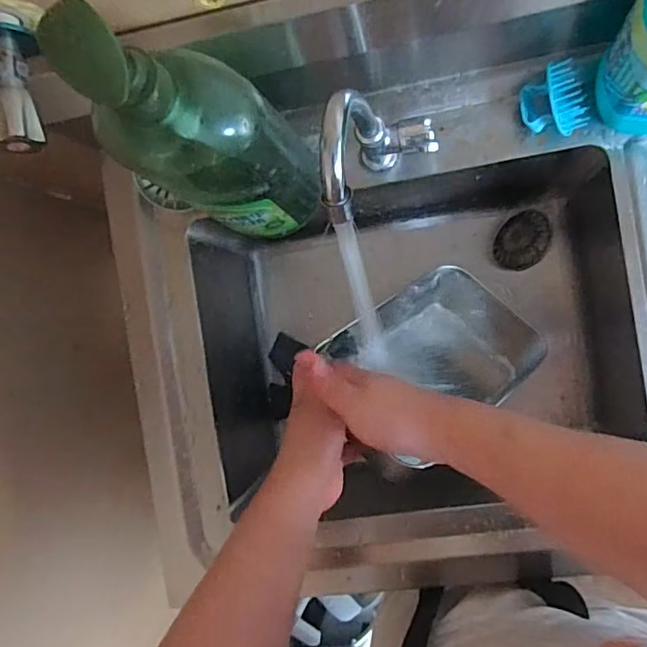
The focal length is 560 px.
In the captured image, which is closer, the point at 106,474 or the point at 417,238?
the point at 417,238

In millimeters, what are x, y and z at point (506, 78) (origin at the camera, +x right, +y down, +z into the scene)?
(166, -221, 495)

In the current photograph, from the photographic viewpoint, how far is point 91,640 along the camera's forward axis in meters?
0.732

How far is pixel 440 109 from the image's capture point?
0.513 m

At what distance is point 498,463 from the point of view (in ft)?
1.211

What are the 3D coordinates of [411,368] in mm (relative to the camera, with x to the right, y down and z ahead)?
(104, 52, 643)

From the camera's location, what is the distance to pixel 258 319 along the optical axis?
2.445 ft

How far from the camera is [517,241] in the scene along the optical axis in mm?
678

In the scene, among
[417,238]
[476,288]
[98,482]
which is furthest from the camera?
[98,482]

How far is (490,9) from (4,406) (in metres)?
0.712

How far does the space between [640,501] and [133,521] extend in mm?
736

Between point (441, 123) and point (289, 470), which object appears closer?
point (289, 470)

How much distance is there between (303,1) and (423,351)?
37.4 cm

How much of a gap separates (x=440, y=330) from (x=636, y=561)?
0.354 m

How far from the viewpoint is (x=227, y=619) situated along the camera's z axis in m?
0.372

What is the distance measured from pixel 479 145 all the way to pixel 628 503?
0.341m

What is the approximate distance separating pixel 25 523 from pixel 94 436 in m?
0.156

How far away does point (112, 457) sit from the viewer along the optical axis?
33.41 inches

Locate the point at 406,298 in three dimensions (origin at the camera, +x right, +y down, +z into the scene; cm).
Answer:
(9.6, -2.9, 63.3)

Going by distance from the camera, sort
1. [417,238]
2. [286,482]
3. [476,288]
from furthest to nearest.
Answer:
[417,238] → [476,288] → [286,482]

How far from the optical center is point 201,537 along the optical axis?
56.2cm

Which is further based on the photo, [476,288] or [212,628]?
[476,288]

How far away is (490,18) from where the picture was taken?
487mm
